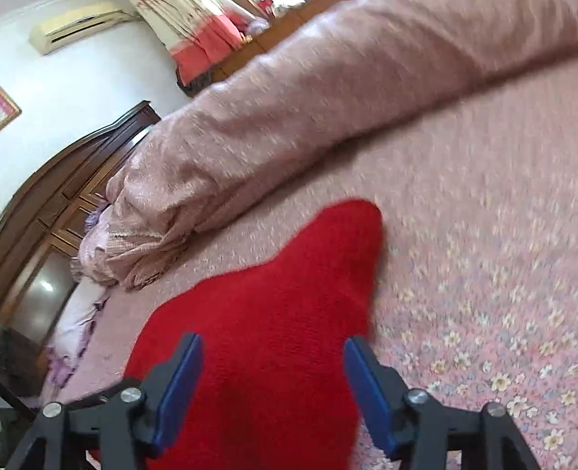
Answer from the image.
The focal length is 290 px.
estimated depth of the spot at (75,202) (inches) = 46.5
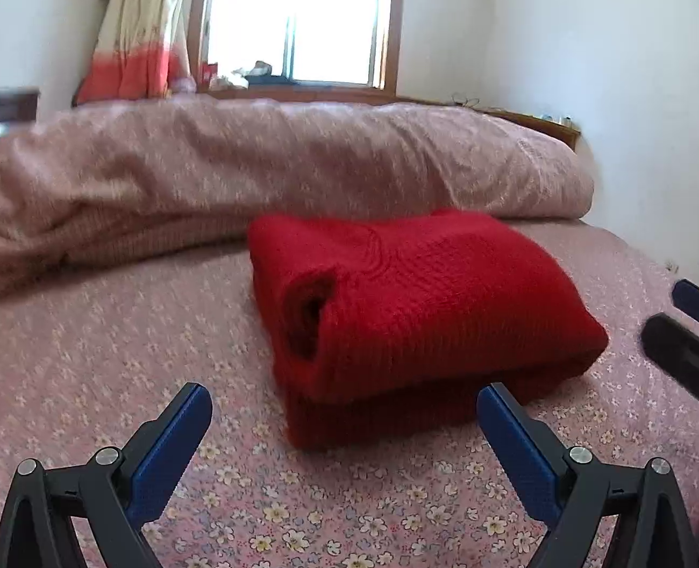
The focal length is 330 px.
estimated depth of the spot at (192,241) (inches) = 13.2
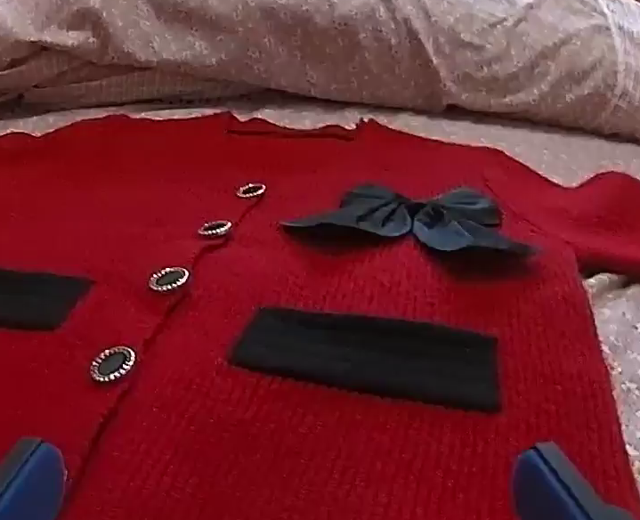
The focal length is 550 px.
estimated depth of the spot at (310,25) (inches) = 22.1
